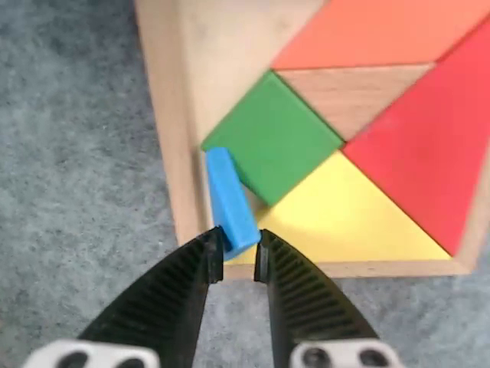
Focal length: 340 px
Q1. If the photo is trimmed a little at a time from the top, which of the yellow triangle located at 335,216 or the green square located at 276,139 gets cut off first?
A1. the green square

Q2. Does moving the yellow triangle located at 335,216 a short way to the right in the image take it farther from the red triangle located at 423,149?
A2. no

Q3. A vertical partition drawn in the image halfway between the green square located at 276,139 and the red triangle located at 423,149 splits the picture in two. Which part holds the green square located at 276,139: left or right?
A3. left

Q4. If the yellow triangle located at 335,216 were knocked straight sideways toward the closer of the photo's left and right edges, which edge would it head for, left or right?
A4. right

Q5. Zoomed in at the top of this image and scrolling down, which of the yellow triangle located at 335,216 or the green square located at 276,139 comes into view first?
A5. the green square

